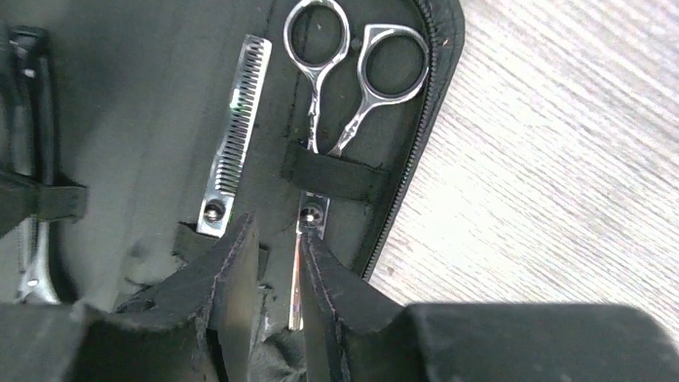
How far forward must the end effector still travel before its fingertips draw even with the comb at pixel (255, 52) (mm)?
~66 mm
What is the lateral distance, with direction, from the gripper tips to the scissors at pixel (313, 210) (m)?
0.017 m right
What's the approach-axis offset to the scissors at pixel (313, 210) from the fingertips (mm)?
~23 mm
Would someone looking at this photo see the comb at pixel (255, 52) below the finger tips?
no
